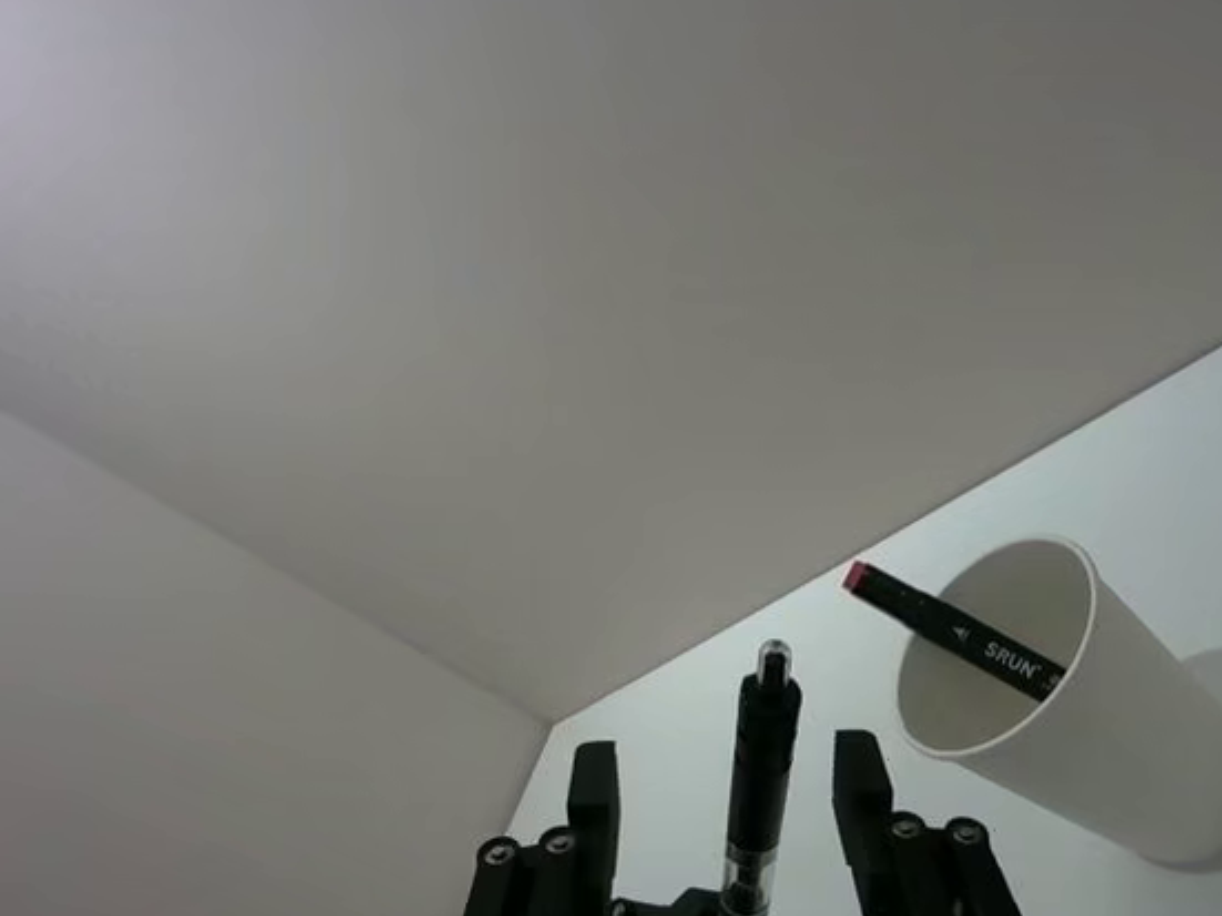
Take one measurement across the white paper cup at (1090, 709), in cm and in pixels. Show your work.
Real size ~ 7.0 cm
Opposite edges: (1046, 805), (1134, 616)
Apparent size = sqrt((1134 - 1046)**2 + (805 - 616)**2) = 208 px
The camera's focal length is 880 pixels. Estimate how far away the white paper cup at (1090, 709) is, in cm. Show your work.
Distance = focal length * real size / apparent size = 880 * 7.0 / 208 = 29.6 cm
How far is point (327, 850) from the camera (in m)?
0.84
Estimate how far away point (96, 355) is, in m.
0.75
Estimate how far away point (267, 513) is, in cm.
86.6
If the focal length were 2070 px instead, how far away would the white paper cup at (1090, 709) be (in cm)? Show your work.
Distance = focal length * real size / apparent size = 2070 * 7.0 / 208 = 69.7 cm
